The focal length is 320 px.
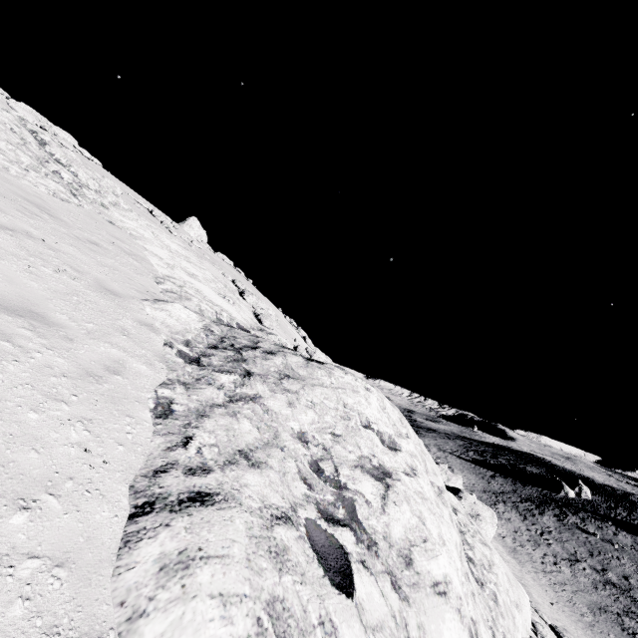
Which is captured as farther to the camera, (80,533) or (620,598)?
(620,598)

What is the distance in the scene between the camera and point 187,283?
11.8 metres

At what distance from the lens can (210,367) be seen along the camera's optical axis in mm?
6594

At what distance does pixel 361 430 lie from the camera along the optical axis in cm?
714

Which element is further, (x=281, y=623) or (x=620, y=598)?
(x=620, y=598)

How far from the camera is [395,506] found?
580 cm

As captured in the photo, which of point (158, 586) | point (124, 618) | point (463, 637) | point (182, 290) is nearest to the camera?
point (124, 618)

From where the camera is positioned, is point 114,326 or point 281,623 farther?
point 114,326

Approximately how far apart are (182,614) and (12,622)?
1085 millimetres

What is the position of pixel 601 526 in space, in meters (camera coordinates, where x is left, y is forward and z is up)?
(-39.62, 44.72, -29.14)

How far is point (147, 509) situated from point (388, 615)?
3424 mm

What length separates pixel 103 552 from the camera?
8.94ft

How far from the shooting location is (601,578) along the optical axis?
110 feet

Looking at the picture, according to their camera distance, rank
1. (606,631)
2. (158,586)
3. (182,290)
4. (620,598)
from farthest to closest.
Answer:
(620,598) > (606,631) > (182,290) > (158,586)

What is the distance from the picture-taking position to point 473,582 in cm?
767

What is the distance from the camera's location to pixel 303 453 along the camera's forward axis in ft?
18.8

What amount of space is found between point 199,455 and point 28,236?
6272 millimetres

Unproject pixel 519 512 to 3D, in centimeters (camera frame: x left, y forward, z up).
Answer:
(-2816, 4472, -2718)

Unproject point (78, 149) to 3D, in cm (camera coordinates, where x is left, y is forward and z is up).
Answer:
(1700, 2253, 1200)

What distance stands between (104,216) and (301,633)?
14.1 m

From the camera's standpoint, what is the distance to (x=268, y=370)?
729cm

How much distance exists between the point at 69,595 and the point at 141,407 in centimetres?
244

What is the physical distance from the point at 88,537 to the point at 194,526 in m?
0.90
